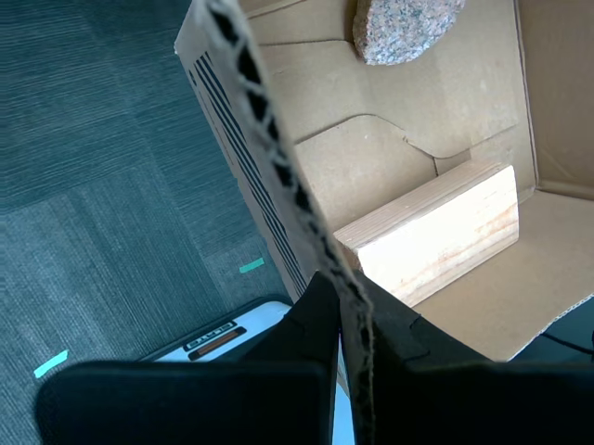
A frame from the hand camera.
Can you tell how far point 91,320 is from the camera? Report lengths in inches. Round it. 12 in
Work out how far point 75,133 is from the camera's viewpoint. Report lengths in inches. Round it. 11 in
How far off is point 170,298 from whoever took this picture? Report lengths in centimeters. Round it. 34 cm
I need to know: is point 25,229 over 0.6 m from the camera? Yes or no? No
